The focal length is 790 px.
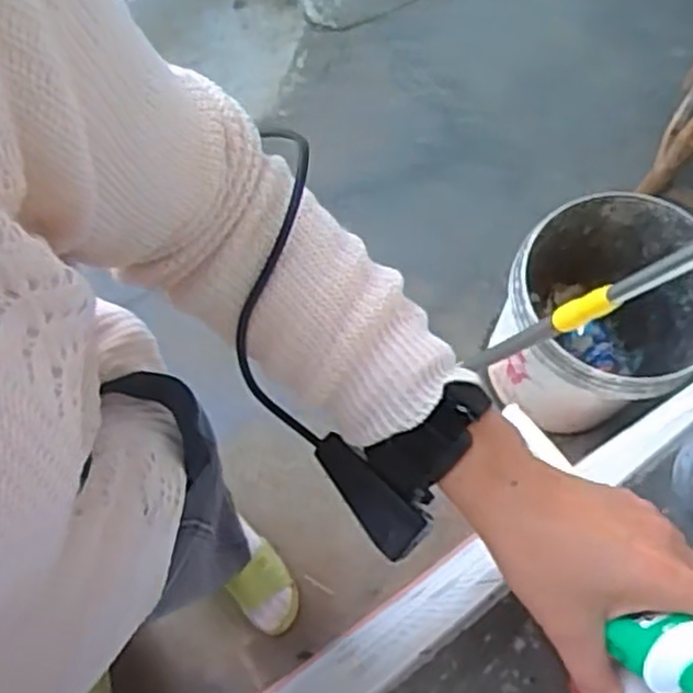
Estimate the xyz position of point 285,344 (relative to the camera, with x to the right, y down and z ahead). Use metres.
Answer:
(-0.030, -0.001, 0.383)

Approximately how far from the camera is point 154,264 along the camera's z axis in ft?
1.241

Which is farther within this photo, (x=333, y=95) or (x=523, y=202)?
(x=333, y=95)

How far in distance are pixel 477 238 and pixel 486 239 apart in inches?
0.73

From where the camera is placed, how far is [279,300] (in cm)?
37.6

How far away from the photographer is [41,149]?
8.76 inches

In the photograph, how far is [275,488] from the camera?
4.496ft

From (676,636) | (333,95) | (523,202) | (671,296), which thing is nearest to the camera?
(676,636)

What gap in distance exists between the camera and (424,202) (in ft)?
5.355

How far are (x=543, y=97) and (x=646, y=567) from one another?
1.501 m

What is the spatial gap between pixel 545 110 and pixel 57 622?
153.0 cm

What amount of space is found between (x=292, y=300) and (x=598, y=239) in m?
1.066

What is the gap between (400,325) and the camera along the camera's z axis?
38.1cm

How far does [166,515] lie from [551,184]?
127.3cm

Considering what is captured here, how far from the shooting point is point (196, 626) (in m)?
1.370

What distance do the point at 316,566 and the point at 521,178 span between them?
0.862m

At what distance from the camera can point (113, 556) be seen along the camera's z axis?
0.434 m

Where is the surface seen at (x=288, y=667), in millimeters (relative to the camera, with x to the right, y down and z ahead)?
(-98, 546, 1336)

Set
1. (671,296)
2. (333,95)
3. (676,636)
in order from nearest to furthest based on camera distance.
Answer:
(676,636), (671,296), (333,95)

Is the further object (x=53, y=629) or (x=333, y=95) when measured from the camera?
(x=333, y=95)

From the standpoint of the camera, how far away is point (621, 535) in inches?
13.92

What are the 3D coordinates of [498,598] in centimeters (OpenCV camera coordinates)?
(9.2, 15.2, 47.8)

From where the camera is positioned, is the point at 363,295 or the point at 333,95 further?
the point at 333,95
